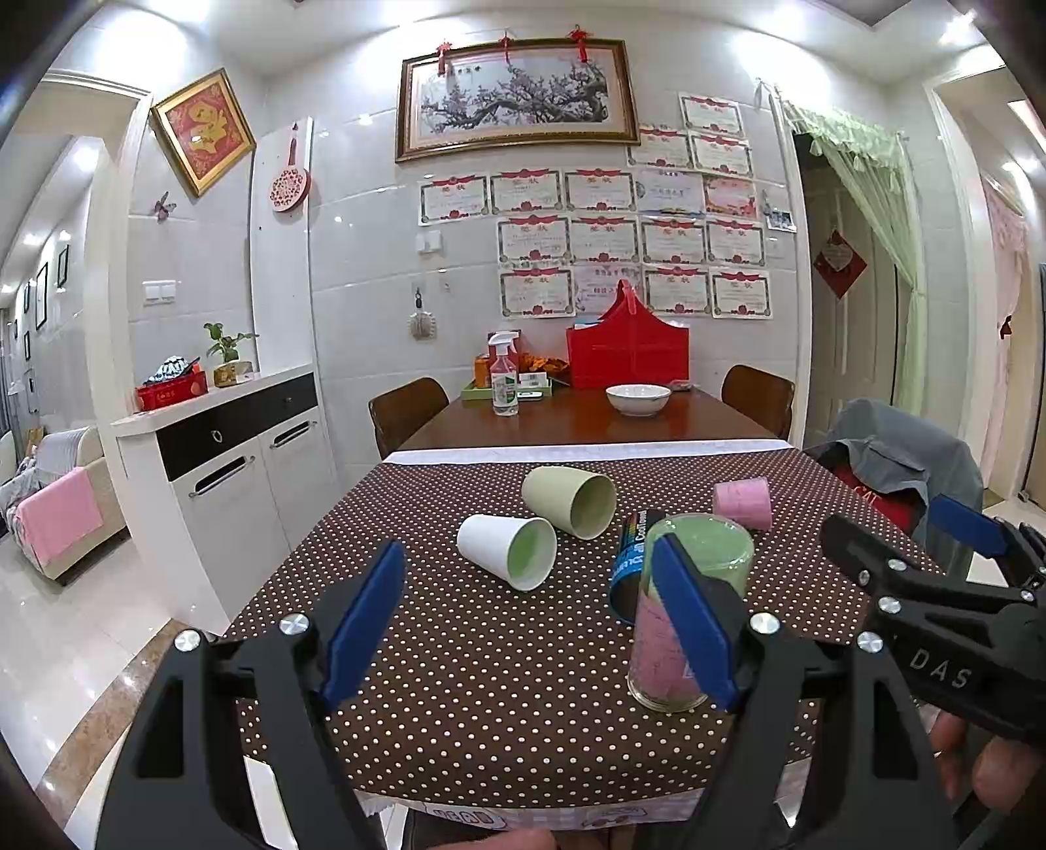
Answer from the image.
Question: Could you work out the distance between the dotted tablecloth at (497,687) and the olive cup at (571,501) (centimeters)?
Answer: 22.1 centimetres.

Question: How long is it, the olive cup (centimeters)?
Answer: 12.0 centimetres.

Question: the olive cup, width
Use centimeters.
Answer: 7.4 centimetres.

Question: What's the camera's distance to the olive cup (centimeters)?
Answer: 43.5 centimetres.

